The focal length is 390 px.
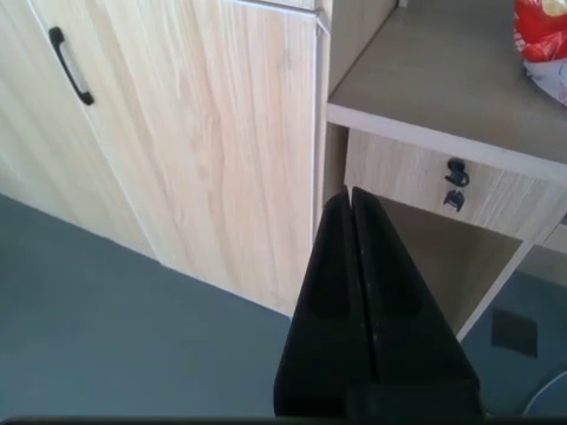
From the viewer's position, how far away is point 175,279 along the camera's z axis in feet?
4.16

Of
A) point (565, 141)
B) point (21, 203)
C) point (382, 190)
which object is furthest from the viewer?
point (21, 203)

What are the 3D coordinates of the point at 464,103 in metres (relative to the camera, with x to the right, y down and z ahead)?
(0.233, -0.140, 0.482)

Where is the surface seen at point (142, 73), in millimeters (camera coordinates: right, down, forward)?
(-214, -211, 606)

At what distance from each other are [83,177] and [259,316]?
0.61 m

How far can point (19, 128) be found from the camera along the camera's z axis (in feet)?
3.30

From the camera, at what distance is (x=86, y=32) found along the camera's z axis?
582 mm

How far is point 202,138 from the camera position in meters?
0.64

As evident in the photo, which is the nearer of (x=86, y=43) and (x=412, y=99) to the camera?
(x=412, y=99)

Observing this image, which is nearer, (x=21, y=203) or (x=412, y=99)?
(x=412, y=99)

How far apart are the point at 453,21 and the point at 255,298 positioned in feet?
2.62

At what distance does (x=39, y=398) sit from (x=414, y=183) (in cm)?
110.2

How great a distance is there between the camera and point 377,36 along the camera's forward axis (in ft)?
1.94

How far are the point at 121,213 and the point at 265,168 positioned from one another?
653mm

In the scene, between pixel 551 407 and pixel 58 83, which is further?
pixel 551 407

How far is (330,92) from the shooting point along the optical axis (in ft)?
1.62

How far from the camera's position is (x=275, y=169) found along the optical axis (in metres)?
0.60

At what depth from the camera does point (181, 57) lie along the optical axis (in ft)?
1.75

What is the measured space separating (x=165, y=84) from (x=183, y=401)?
82.1 cm

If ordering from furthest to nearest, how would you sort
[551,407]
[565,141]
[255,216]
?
1. [551,407]
2. [255,216]
3. [565,141]

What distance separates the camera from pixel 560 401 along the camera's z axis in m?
0.92

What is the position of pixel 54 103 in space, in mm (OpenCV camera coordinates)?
(-466, -223, 824)

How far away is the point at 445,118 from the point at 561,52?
178 mm
